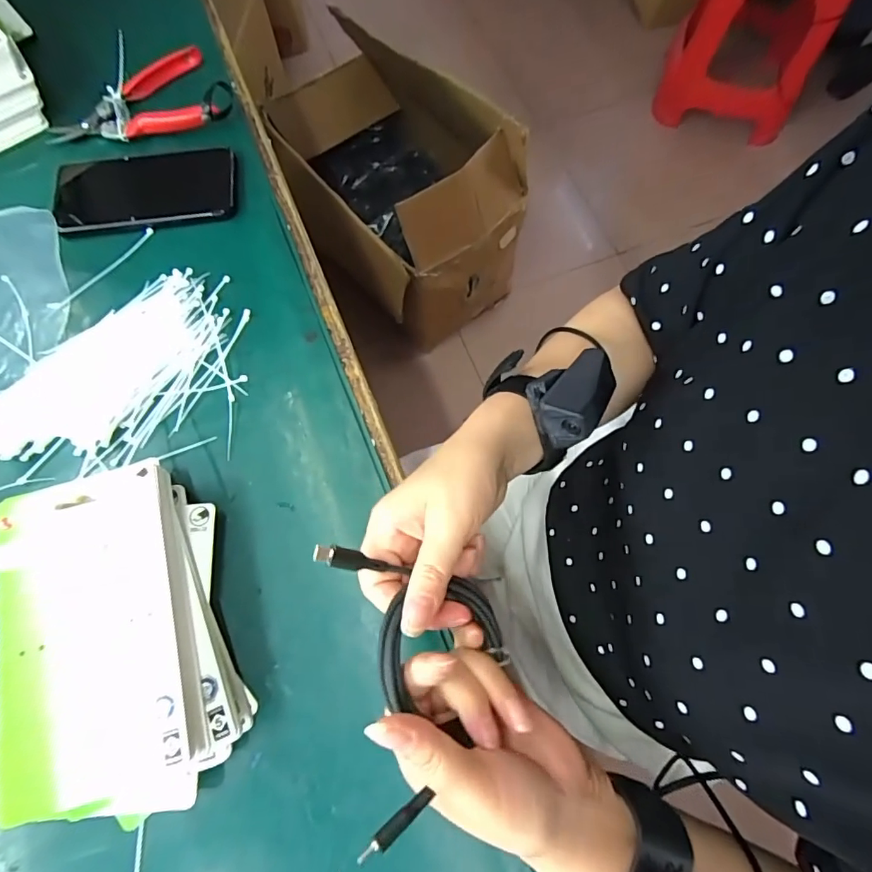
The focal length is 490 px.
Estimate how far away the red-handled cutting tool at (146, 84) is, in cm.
46.9
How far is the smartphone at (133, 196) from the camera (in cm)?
43.8
